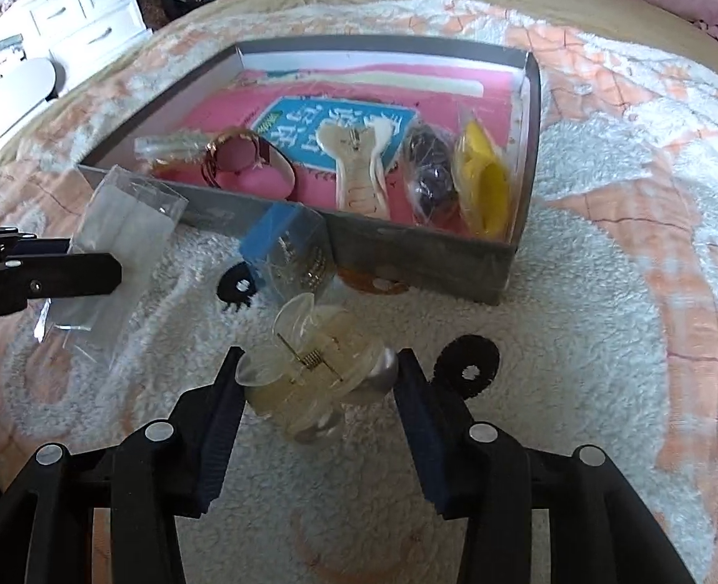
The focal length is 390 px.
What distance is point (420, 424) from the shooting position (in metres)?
0.090

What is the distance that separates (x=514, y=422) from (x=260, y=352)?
9.4cm

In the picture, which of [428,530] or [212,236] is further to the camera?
[212,236]

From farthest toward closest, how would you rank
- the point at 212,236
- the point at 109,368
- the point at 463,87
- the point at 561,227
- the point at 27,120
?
the point at 27,120
the point at 463,87
the point at 212,236
the point at 561,227
the point at 109,368

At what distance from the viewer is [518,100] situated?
26.1 centimetres

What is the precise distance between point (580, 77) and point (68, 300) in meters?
0.413

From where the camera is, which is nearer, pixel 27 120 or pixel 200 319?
pixel 200 319

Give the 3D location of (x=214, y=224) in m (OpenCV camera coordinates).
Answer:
(-0.081, -0.038, 0.204)

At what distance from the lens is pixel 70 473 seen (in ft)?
0.189

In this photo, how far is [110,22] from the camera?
1027mm

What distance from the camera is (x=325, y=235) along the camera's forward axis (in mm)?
160

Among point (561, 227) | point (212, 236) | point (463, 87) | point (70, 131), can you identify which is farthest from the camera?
point (70, 131)

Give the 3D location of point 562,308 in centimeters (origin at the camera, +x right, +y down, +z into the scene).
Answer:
(8.9, 0.8, 15.1)

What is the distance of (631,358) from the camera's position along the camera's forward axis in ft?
0.414

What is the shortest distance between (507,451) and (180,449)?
0.070 m

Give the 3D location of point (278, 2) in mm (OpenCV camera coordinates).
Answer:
(-158, -617, 635)

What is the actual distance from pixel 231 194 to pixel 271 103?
0.162m

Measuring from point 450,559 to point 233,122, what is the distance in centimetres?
31.9

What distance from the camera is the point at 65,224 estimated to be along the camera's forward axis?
232 millimetres

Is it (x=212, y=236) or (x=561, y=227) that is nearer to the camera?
(x=561, y=227)

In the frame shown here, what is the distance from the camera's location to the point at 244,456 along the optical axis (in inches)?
5.08

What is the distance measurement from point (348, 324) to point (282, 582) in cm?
9.1

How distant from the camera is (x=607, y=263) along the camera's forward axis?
0.157m
